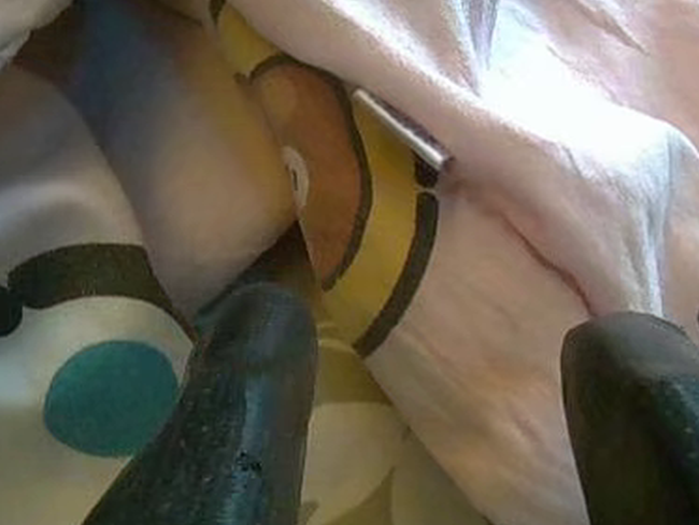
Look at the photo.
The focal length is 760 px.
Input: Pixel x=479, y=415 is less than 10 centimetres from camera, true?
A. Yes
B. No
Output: B
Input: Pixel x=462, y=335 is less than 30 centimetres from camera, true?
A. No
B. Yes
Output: B
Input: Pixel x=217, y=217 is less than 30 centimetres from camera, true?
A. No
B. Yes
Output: B
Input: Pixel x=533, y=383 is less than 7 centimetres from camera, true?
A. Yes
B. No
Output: B
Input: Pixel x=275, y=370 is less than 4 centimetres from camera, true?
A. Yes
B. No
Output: B
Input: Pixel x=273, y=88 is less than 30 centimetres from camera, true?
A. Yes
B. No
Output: A
